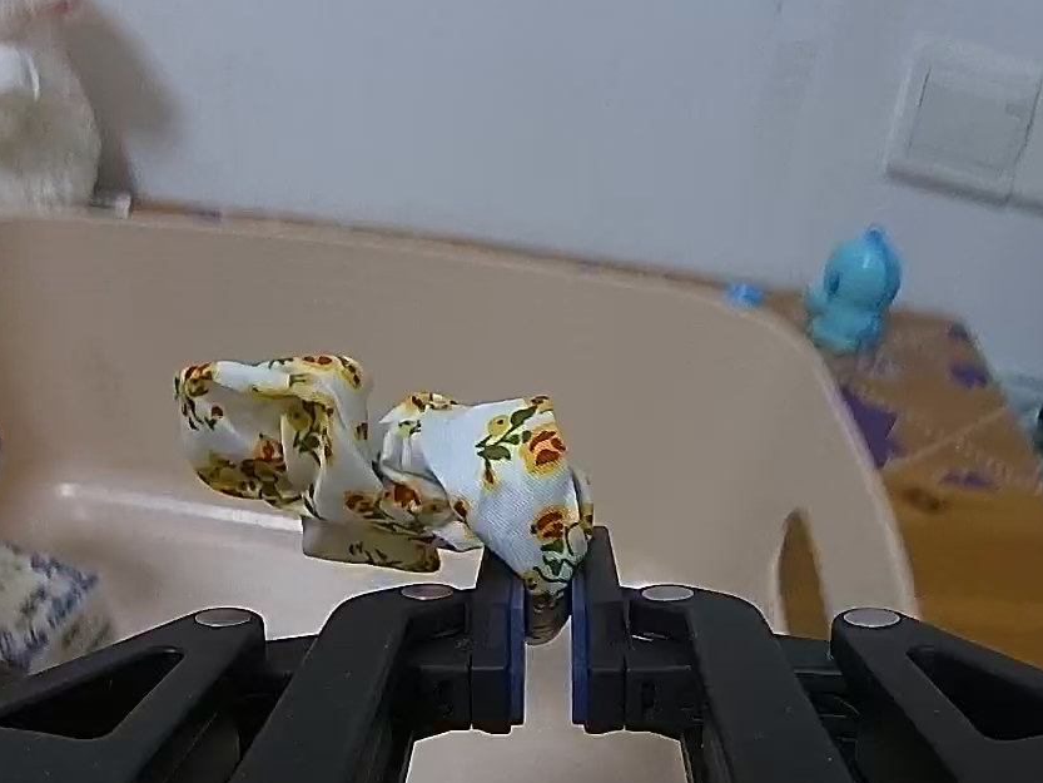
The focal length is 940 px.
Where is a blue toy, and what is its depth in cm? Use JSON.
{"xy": [862, 283], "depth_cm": 50.1}
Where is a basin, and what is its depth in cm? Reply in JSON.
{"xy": [427, 259], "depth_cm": 29.4}
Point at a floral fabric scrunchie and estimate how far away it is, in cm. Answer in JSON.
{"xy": [353, 446], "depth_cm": 12.3}
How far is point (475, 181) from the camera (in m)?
0.584
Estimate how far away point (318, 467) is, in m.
0.124
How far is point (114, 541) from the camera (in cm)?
32.0
